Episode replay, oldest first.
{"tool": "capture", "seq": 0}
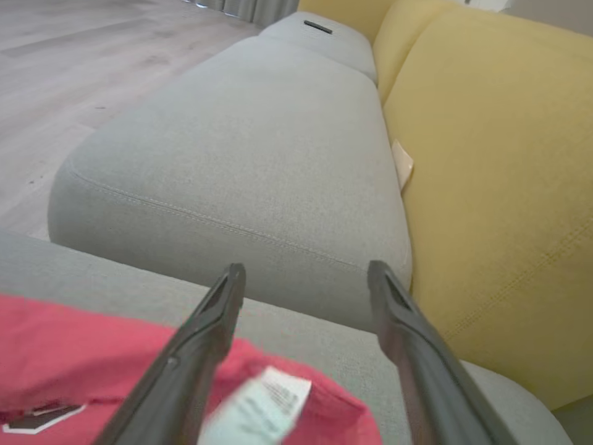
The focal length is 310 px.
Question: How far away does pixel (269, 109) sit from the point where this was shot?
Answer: 65.6 cm.

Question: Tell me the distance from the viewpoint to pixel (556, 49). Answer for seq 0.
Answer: 43.9 cm.

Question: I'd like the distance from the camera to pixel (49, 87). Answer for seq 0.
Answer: 117.3 cm.

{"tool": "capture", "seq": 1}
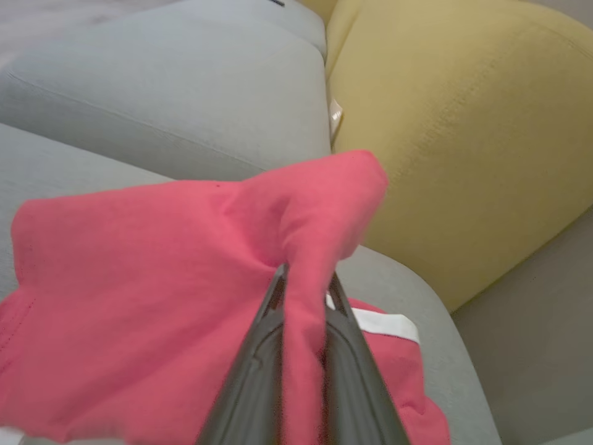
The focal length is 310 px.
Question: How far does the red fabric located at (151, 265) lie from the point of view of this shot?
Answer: 12.2 cm.

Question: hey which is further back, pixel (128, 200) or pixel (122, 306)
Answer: Pixel (128, 200).

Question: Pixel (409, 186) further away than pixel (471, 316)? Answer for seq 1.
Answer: No.

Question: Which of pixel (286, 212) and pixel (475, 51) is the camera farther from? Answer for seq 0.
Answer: Pixel (475, 51).

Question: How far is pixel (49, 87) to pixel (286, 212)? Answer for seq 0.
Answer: 127.7 cm.

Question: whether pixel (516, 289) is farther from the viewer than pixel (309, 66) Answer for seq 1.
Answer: No.

